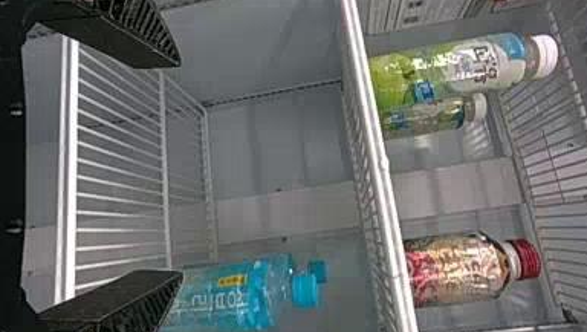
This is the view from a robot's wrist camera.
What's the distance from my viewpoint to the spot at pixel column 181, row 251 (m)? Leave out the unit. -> 0.60
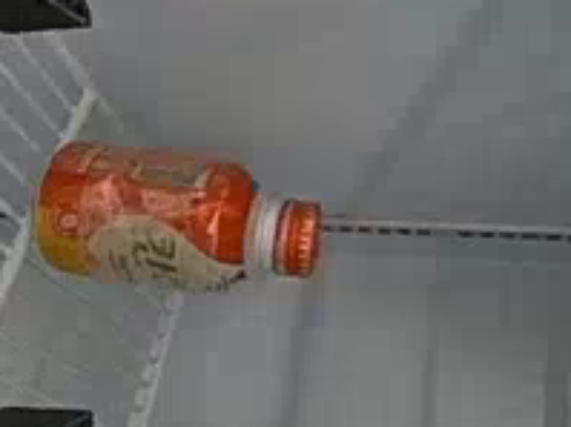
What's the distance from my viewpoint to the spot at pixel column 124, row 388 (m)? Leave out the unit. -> 0.43
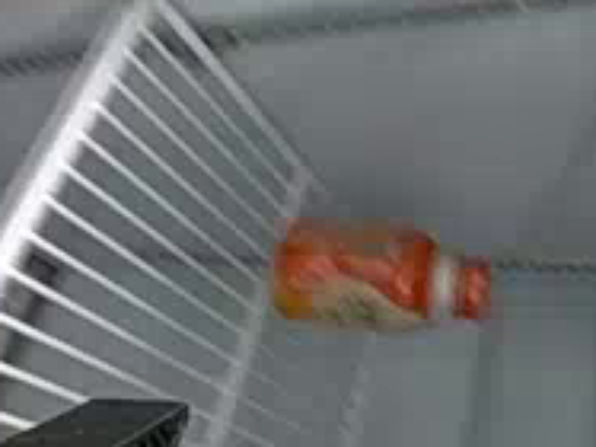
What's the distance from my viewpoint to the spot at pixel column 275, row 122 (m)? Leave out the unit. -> 0.45
